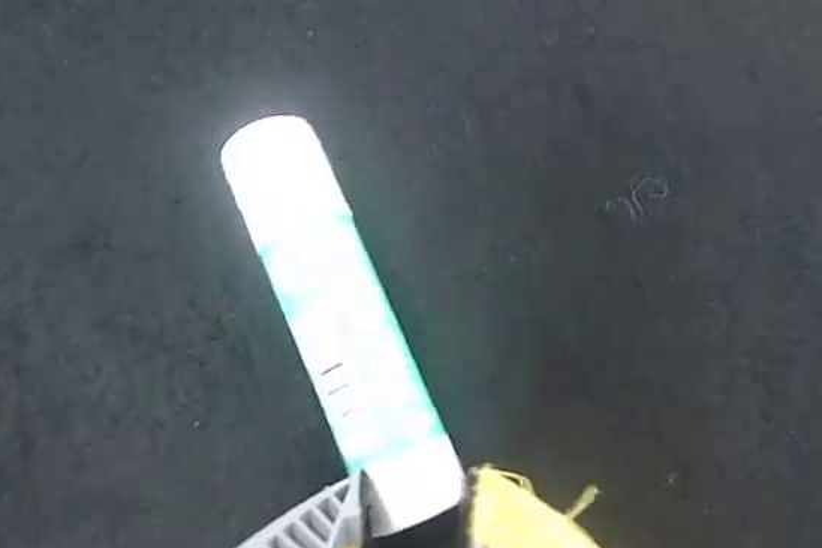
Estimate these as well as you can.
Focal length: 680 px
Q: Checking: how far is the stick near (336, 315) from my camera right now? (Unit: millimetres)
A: It's roughly 140 mm from the lens.
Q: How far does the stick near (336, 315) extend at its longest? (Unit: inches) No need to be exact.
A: It's 4 in long.
